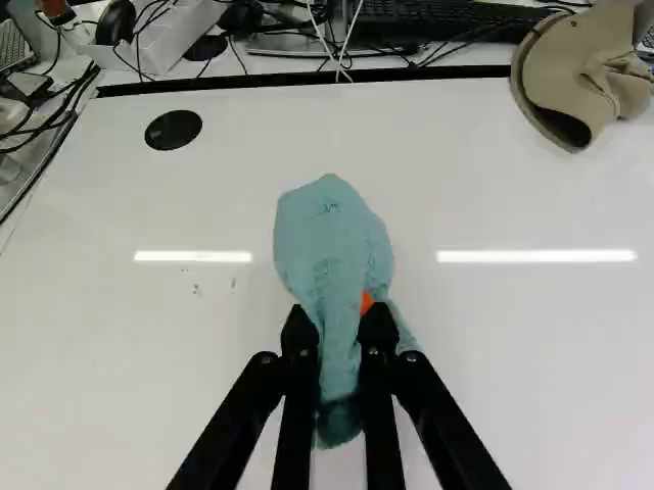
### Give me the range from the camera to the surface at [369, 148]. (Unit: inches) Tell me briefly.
Seen from the camera, the surface at [369, 148] lies at a depth of 13.3 inches.

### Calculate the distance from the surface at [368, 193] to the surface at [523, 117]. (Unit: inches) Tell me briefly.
The estimated distance from the surface at [523, 117] to the surface at [368, 193] is 10.6 inches.

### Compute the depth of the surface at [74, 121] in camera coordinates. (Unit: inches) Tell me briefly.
The depth of the surface at [74, 121] is 17.0 inches.

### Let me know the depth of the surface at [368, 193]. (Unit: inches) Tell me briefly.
Along the camera's viewing axis, the surface at [368, 193] is 12.1 inches out.

